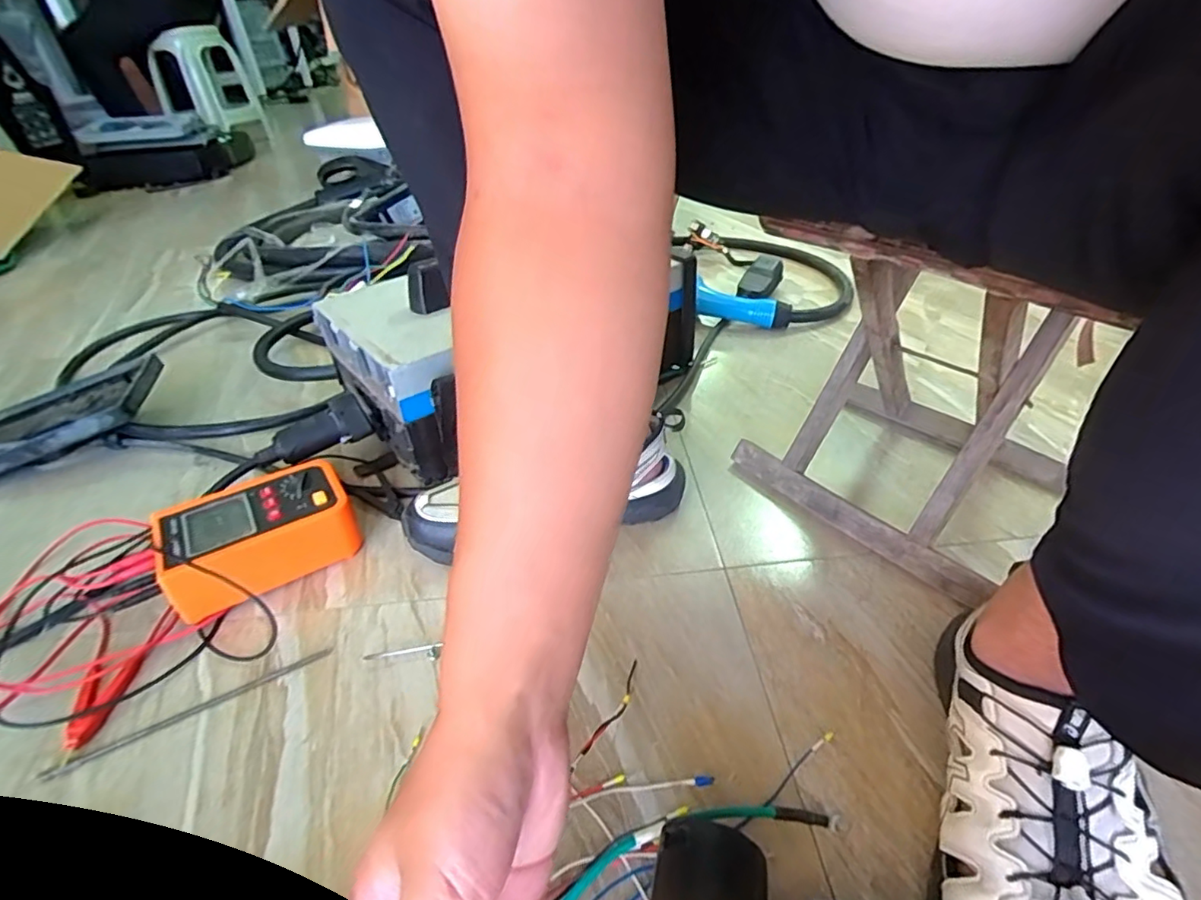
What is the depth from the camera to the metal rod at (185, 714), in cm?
44.5
